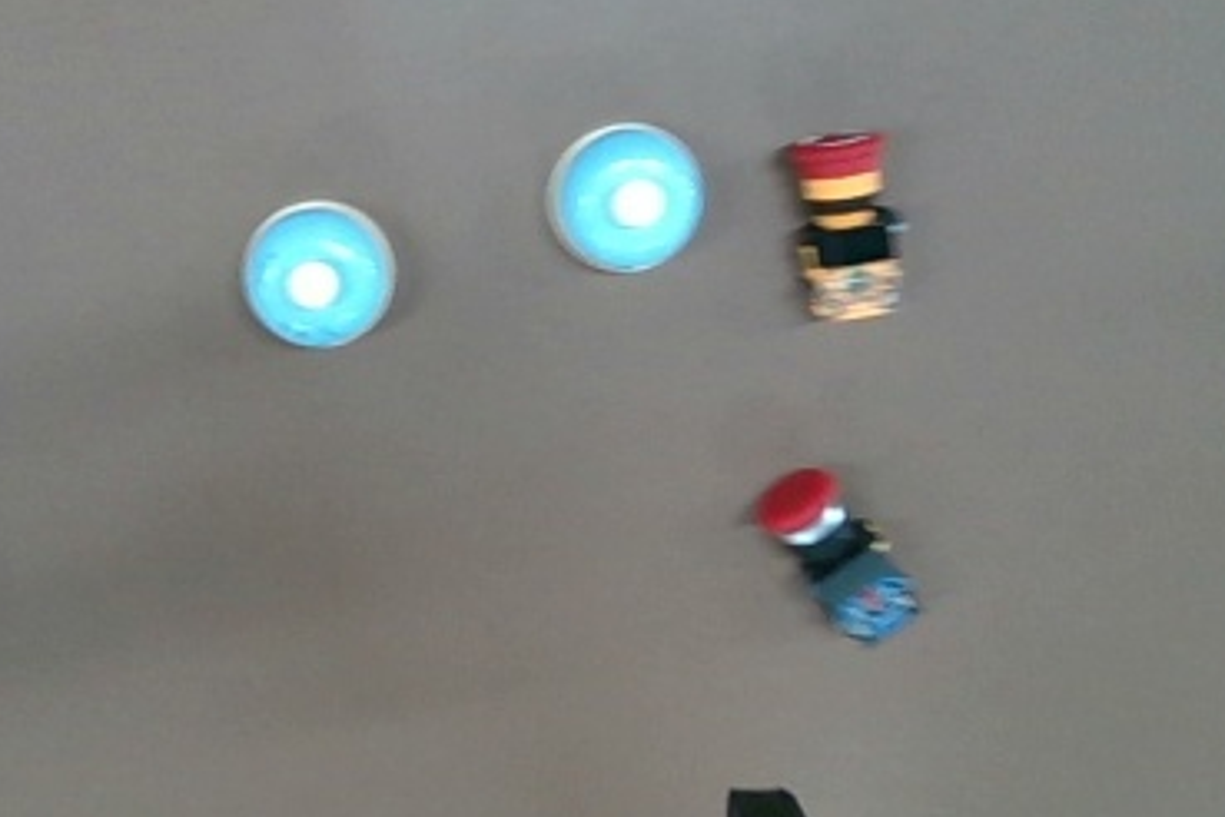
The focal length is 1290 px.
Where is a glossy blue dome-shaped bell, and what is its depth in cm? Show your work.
Pixel: (629, 187)
Edges: (549, 197), (702, 197)
Size in the image = 702 − 549 = 153 px
Real size ≈ 6.4 cm
Depth = focal length × real size ÷ size in the image = 1290 × 6.4 ÷ 153 = 54.0 cm
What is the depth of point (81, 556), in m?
0.597
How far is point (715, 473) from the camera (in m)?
0.588
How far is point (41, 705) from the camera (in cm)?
61.2
